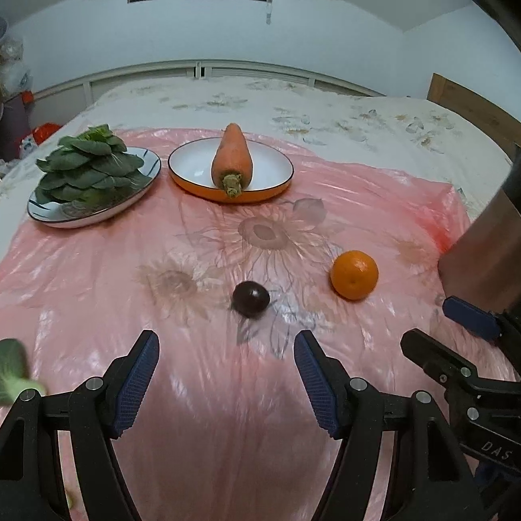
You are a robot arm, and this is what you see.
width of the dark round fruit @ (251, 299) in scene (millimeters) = 27
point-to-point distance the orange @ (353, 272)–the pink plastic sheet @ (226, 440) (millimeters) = 161
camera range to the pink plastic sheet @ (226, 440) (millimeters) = 125
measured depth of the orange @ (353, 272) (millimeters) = 187
